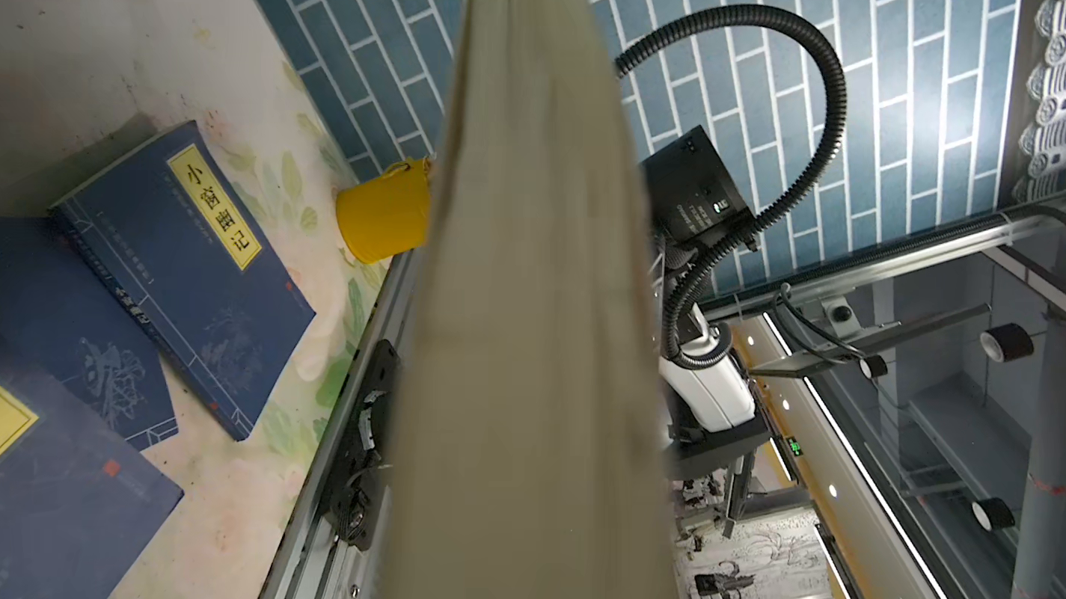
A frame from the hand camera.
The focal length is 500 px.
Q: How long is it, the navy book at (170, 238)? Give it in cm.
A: 18.1 centimetres
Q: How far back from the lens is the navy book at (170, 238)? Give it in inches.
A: 13.3 inches
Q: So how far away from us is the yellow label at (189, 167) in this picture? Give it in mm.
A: 369 millimetres
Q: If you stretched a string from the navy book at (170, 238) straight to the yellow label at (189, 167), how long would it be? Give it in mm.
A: 58 millimetres
